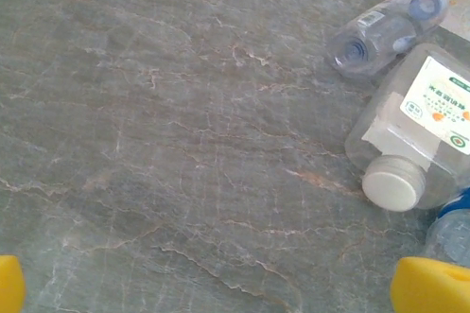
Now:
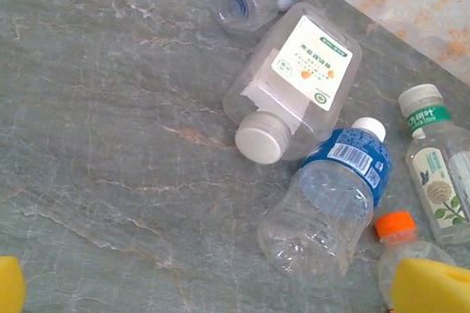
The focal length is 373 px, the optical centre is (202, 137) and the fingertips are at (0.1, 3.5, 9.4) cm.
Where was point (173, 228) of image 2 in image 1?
[302, 274]
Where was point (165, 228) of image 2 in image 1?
[294, 274]
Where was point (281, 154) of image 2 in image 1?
[417, 200]
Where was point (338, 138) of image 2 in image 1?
out of view
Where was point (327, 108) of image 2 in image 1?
[467, 151]
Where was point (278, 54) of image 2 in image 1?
[405, 96]
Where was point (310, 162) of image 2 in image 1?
[451, 211]
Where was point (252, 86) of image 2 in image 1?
[381, 129]
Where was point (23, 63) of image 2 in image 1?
[158, 109]
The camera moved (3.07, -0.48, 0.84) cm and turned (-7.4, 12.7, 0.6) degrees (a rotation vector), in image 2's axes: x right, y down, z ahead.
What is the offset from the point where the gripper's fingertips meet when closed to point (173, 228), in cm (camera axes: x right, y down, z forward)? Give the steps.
Same point in image 1: (302, 274)
Lens distortion: small
Without the rotation = (302, 274) rotated by (7.4, -12.7, -0.6) degrees = (216, 217)
Disparity in x = 216 − 173 = 43 px
Pixels from centre = 216 − 202 = 14 px
Depth = (focal length × move right − pixels from centre × move ahead) ÷ disparity = (373 × 3.07 − 14 × 0.84) ÷ 43 = (1145.11 − 11.76) ÷ 43 = 1133.35 ÷ 43 = 26.4 cm
Right of the camera = (x − centre x) × depth ÷ focal length = (173 − 202) × 26.4 ÷ 373 = -2.1 cm
Down from the camera = (y − centre y) × depth ÷ focal length = (228 − 137) × 26.4 ÷ 373 = 6.4 cm
Offset = (right, down, depth) − fingertips = (-2.1, 6.4, 26.4) − (0.1, 3.5, 9.4) = (-2.2, 2.9, 17.0) cm
Would the fingertips close on that exact spot? no
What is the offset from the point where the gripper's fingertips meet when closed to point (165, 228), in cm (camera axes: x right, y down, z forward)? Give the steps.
Same point in image 1: (294, 274)
Lens distortion: small
Without the rotation = (294, 274) rotated by (7.4, -12.7, -0.6) degrees = (209, 218)
Disparity in x = 209 − 165 = 44 px
Pixels from centre = 209 − 202 = 7 px
Depth = (focal length × move right − pixels from centre × move ahead) ÷ disparity = (373 × 3.07 − 7 × 0.84) ÷ 44 = (1145.11 − 5.88) ÷ 44 = 1139.23 ÷ 44 = 25.9 cm
Right of the camera = (x − centre x) × depth ÷ focal length = (165 − 202) × 25.9 ÷ 373 = -2.6 cm
Down from the camera = (y − centre y) × depth ÷ focal length = (228 − 137) × 25.9 ÷ 373 = 6.3 cm
Offset = (right, down, depth) − fingertips = (-2.6, 6.3, 25.9) − (0.1, 3.5, 9.4) = (-2.7, 2.8, 16.5) cm
Would the fingertips close on that exact spot? no
